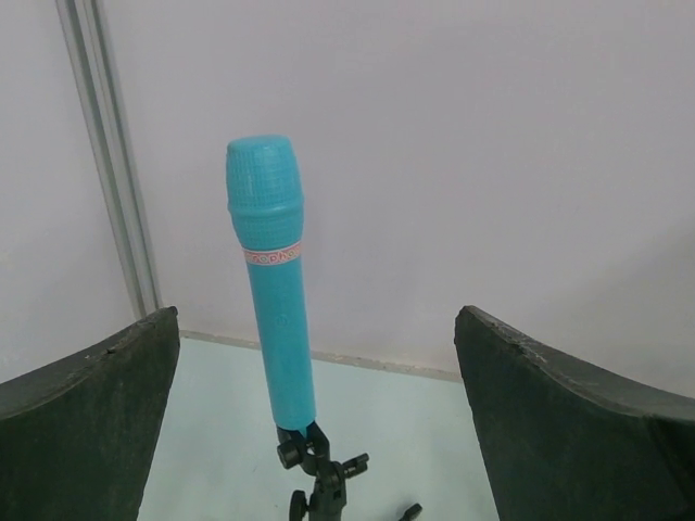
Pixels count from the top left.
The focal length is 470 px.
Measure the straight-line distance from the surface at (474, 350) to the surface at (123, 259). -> Looks like 55.1 cm.
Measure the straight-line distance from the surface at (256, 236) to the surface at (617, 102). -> Looks like 36.7 cm.
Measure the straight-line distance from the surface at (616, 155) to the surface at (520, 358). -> Looks like 44.1 cm.
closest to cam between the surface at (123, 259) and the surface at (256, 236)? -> That's the surface at (256, 236).
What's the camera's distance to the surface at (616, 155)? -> That's 46.4 cm.
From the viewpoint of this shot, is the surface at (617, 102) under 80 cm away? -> yes
